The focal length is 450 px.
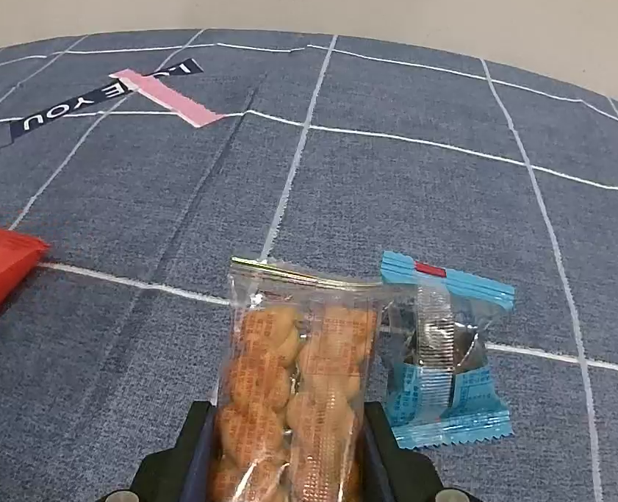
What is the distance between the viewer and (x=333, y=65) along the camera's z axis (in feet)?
1.010

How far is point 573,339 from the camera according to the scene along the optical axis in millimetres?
149

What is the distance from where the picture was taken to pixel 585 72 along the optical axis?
33.1cm

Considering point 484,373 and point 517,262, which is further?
point 517,262

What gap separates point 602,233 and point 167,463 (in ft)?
0.716

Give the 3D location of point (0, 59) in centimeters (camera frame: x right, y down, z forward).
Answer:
(-31.9, -21.4, 36.7)

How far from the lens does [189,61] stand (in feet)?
1.026

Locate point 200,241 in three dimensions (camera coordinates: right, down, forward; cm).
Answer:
(-4.2, -0.4, 17.6)

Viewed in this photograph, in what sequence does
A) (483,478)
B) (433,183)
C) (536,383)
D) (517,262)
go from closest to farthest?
(483,478) → (536,383) → (517,262) → (433,183)

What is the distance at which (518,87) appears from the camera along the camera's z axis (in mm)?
313

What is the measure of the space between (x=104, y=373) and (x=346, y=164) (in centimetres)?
14.5

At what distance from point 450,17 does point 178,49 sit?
22.5 cm

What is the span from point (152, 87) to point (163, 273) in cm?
17.6

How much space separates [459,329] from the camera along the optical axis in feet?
0.392

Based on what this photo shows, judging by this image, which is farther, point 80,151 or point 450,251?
point 80,151

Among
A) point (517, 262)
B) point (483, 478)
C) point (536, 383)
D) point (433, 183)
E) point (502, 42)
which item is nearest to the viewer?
point (483, 478)

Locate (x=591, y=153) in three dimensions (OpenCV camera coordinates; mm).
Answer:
(185, -69, 252)

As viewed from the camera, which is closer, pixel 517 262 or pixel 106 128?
pixel 517 262

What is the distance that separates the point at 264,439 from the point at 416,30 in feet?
1.171

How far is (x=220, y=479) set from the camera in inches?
3.64

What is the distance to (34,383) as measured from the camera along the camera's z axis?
125 mm

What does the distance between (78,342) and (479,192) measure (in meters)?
0.186

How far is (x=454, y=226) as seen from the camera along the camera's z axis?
189 millimetres
